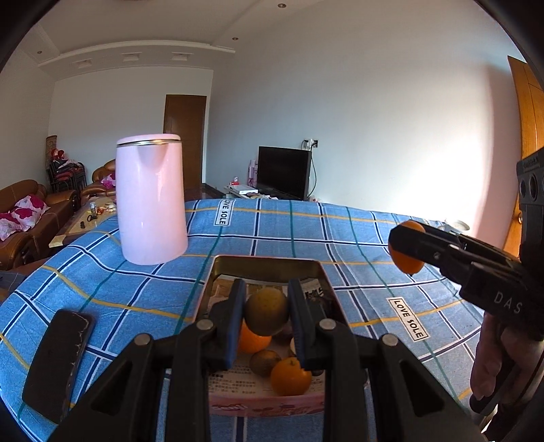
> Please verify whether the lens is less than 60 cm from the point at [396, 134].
no
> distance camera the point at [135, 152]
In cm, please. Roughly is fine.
The depth is 25 cm.
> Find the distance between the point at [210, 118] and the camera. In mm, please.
It's 3760 mm away.
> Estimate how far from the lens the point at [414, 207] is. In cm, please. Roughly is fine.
It's about 110 cm away.
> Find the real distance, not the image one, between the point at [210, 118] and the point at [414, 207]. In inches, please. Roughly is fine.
The distance is about 160 in.
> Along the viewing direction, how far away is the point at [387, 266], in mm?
Around 370 mm.
